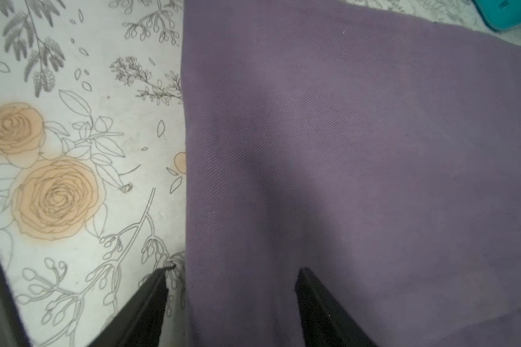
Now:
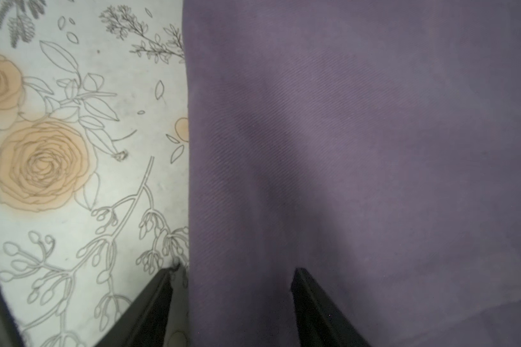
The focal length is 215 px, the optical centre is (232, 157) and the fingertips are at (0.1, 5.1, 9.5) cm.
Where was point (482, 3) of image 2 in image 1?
[448, 41]
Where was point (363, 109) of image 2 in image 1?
[342, 142]
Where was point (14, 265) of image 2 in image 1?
[31, 289]
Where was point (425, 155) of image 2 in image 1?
[400, 181]
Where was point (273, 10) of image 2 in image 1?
[260, 57]
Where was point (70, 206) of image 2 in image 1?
[81, 234]
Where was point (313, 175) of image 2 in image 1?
[297, 202]
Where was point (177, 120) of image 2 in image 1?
[176, 154]
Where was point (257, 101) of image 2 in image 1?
[246, 137]
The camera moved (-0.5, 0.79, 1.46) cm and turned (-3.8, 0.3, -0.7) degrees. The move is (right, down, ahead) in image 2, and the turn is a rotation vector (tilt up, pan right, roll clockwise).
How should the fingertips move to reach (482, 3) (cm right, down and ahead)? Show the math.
Same point in image 1: (448, 41)
Lens distortion: small
Without the rotation = (448, 41) rotated by (3.8, -0.3, 0.7) degrees = (456, 25)
Shift in x = 456 - 482 = -26 px
Pixels from centre = 456 - 232 = 224 px
Depth = (focal length × move right - pixels from centre × move ahead) / shift = (215 × (-0.5) - 224 × 1.46) / (-26) = (-107.5 - 327.04) / (-26) = -434.54 / (-26) = 16.7 cm
Right of the camera ≈ 19.5 cm
Down from the camera ≈ -11.2 cm
Offset = (right, down, depth) - fingertips = (19.5, -11.2, 16.7) - (0.1, 5.1, 9.5) = (19.4, -16.3, 7.2) cm
Would closing now pinch that exact spot? no
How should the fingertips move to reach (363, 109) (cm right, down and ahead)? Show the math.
Same point in image 1: (342, 142)
Lens distortion: small
Without the rotation = (342, 142) rotated by (3.8, -0.3, 0.7) degrees = (342, 129)
Shift in x = 342 - 363 = -21 px
Pixels from centre = 342 - 232 = 110 px
Depth = (focal length × move right - pixels from centre × move ahead) / shift = (215 × (-0.5) - 110 × 1.46) / (-21) = (-107.5 - 160.6) / (-21) = -268.1 / (-21) = 12.8 cm
Right of the camera ≈ 7.8 cm
Down from the camera ≈ -2.6 cm
Offset = (right, down, depth) - fingertips = (7.8, -2.6, 12.8) - (0.1, 5.1, 9.5) = (7.7, -7.7, 3.3) cm
Would closing now pinch that exact spot? no
